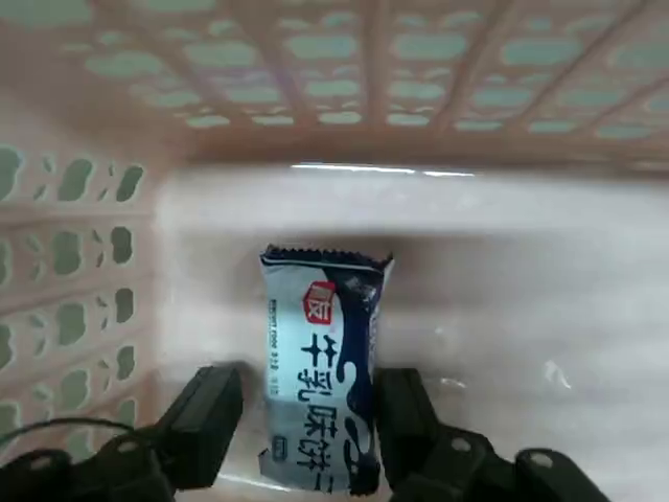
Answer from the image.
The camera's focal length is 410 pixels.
* **camera-to-point [501, 164] distance (centimetres):** 14.9
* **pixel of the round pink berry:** no round pink berry in view
* **pixel of the white packet:** [304, 315]
